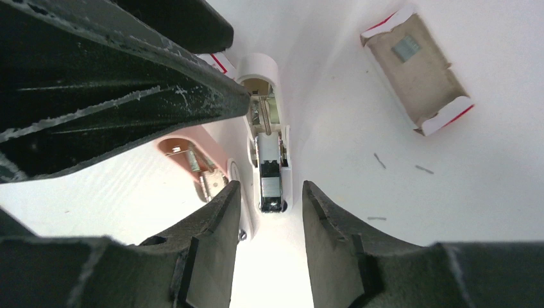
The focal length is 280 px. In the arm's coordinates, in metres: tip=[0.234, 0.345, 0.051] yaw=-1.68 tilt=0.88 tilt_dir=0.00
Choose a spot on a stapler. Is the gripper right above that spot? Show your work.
Stapler: pixel (270, 160)
Spot straight below the gripper: (277, 179)
Offset right in the image ≈ -0.004 m
Offset up in the image ≈ 0.013 m
Image right, in the arm's axes = (cos(yaw), sin(yaw)) = (cos(-1.68), sin(-1.68)) = (-0.109, -0.994)
Image up, in the arm's axes = (-sin(yaw), cos(yaw)) = (0.994, -0.109)
Move = offset right * image right + offset up * image up = -0.004 * (-0.109, -0.994) + 0.013 * (0.994, -0.109) = (0.013, 0.003) m
New position = tip + move = (0.234, 0.345) + (0.013, 0.003) = (0.247, 0.348) m
Length of the move = sqrt(0.013^2 + 0.003^2) = 0.013 m
Lined up (within 0.02 m)? 0.013 < 0.02, so yes
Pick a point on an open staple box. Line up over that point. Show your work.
Open staple box: pixel (417, 74)
Spot straight below the gripper: (277, 179)
Offset right in the image ≈ 0.093 m
Offset up in the image ≈ 0.072 m
Image right, in the arm's axes = (cos(yaw), sin(yaw)) = (cos(-1.68), sin(-1.68)) = (-0.109, -0.994)
Image up, in the arm's axes = (-sin(yaw), cos(yaw)) = (0.994, -0.109)
Move = offset right * image right + offset up * image up = 0.093 * (-0.109, -0.994) + 0.072 * (0.994, -0.109) = (0.061, -0.100) m
New position = tip + move = (0.234, 0.345) + (0.061, -0.100) = (0.295, 0.245) m
Length of the move = sqrt(0.061^2 + (-0.100)^2) = 0.117 m
Lined up already (within 0.02 m)? 0.117 >= 0.02, so no
